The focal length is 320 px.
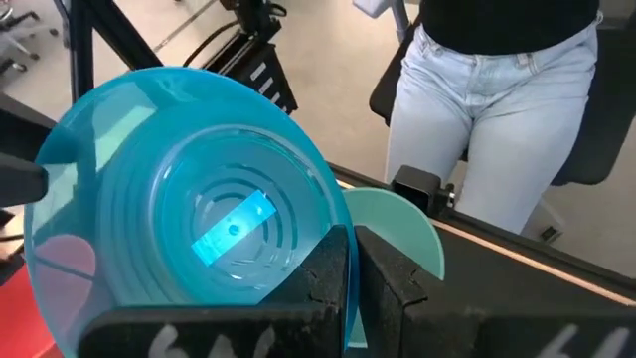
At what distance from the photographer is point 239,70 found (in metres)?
0.631

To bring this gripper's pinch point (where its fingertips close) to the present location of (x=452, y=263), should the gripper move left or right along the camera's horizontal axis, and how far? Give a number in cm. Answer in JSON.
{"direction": "right", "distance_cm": 13.1}

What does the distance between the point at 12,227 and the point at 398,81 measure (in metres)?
0.809

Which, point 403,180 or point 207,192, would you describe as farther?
point 403,180

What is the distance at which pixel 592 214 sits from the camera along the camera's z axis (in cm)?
109.9

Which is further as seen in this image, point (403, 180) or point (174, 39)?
point (174, 39)

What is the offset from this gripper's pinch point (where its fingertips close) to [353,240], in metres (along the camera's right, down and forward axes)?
(-0.001, -0.002, -0.016)

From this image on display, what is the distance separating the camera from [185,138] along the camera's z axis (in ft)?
0.452

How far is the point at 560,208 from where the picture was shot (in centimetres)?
113.4

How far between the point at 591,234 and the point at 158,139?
136.3 centimetres

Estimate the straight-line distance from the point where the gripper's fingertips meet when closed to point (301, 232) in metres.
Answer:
0.036

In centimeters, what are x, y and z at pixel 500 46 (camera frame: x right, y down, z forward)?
(31.7, -24.0, 56.3)

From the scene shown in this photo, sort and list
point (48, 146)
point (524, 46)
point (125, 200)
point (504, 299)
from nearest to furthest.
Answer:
point (48, 146)
point (125, 200)
point (504, 299)
point (524, 46)

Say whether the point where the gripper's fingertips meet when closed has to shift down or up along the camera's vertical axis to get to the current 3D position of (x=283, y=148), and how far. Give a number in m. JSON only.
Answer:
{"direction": "up", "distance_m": 0.033}

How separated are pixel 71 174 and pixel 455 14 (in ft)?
2.065

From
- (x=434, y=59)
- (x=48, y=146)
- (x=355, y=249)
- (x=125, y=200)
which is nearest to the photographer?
(x=355, y=249)

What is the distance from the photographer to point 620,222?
1067 mm

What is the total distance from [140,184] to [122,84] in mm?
45

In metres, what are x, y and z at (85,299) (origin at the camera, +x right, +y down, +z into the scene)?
(-0.104, 0.052, 0.140)

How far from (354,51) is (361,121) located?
610 mm

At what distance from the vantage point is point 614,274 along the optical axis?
0.303 meters

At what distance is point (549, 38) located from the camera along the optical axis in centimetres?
52.8

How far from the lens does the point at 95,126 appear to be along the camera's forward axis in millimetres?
126

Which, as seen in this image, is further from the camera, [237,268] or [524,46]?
[524,46]

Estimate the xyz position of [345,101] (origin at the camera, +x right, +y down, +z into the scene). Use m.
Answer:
(0.130, -0.428, 1.718)

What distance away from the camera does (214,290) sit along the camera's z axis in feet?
0.480

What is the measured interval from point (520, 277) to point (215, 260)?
310 millimetres
